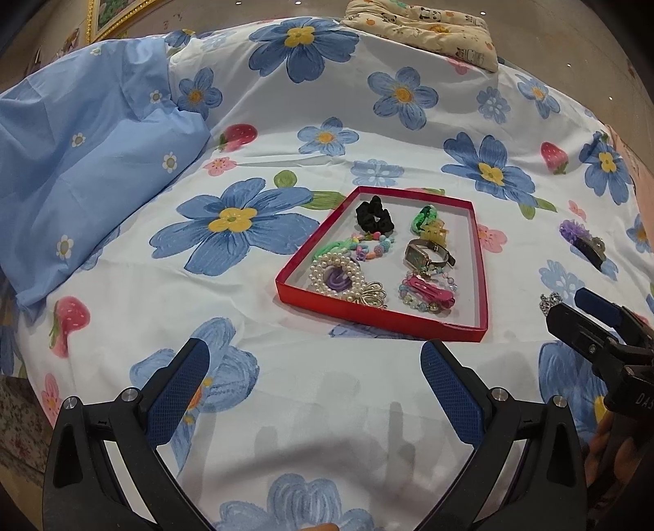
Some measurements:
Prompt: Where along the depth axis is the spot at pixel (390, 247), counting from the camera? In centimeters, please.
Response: 33.1 centimeters.

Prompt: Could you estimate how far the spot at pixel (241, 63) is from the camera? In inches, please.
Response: 18.9 inches.

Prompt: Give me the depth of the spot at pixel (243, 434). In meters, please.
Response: 0.120 meters.

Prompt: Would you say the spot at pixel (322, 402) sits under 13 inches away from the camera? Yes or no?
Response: Yes.

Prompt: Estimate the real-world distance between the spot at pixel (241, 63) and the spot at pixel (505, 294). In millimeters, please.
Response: 748 millimeters.

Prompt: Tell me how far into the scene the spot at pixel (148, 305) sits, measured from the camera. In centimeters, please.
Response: 25.0 centimeters.

